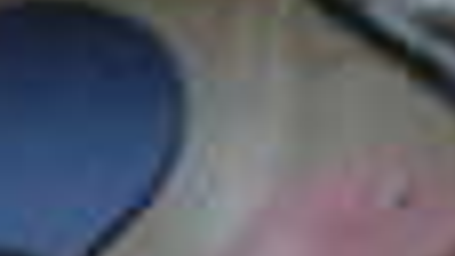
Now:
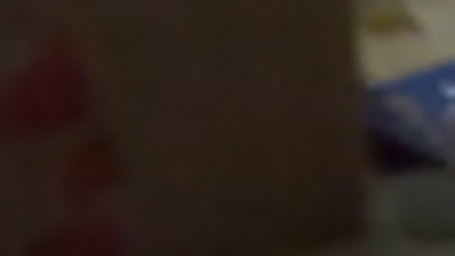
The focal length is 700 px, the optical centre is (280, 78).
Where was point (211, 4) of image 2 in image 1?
out of view
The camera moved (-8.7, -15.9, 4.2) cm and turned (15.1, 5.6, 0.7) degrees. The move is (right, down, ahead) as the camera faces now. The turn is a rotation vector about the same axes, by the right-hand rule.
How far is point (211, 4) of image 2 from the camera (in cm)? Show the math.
Same point in image 1: out of view, so can't triangulate
Depth: about 42.8 cm
